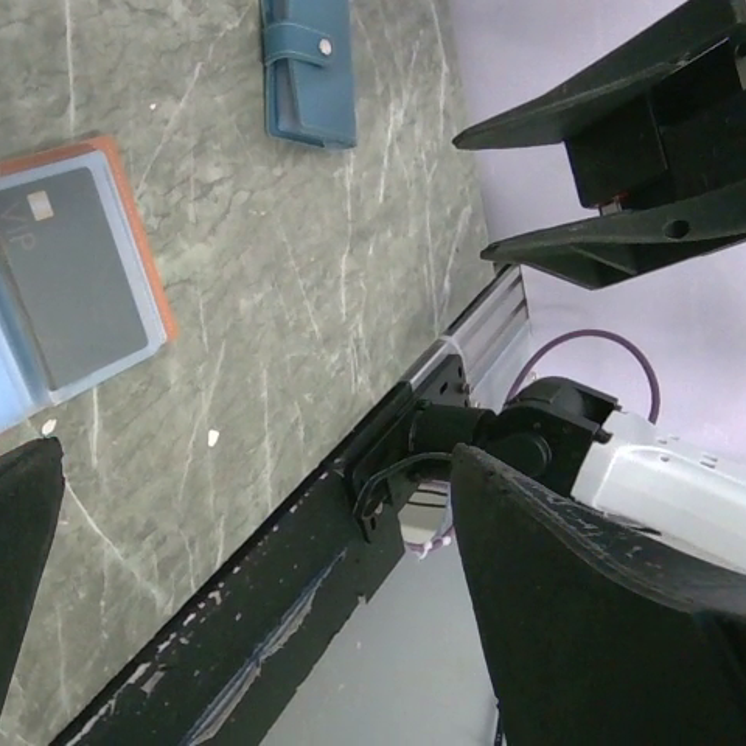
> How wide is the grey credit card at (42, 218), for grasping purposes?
about 5.0 centimeters
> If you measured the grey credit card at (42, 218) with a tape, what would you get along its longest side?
about 8.4 centimeters
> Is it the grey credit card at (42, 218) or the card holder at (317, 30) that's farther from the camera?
the card holder
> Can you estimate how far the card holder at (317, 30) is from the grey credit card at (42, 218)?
about 22.7 centimeters
